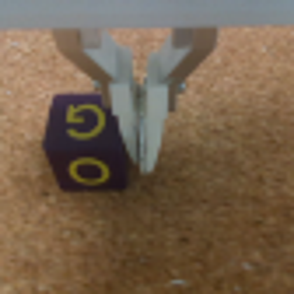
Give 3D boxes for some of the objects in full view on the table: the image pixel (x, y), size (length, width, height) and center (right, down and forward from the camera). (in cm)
purple cube: [82, 145]; [3.6, 3.6, 3.8]; [-2.7, -0.1, 18.1] cm

